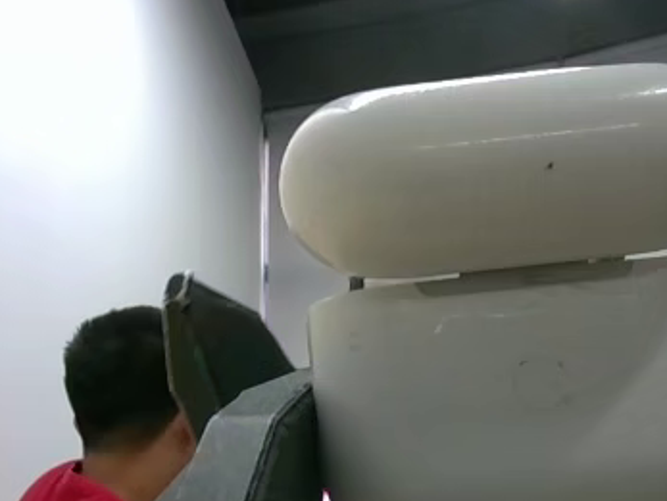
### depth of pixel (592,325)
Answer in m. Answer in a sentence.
That's 0.08 m.

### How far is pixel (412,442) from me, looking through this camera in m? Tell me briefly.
About 0.08 m.

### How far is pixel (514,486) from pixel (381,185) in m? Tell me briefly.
Somewhere around 0.04 m.

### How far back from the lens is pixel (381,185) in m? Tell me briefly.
Approximately 0.08 m.

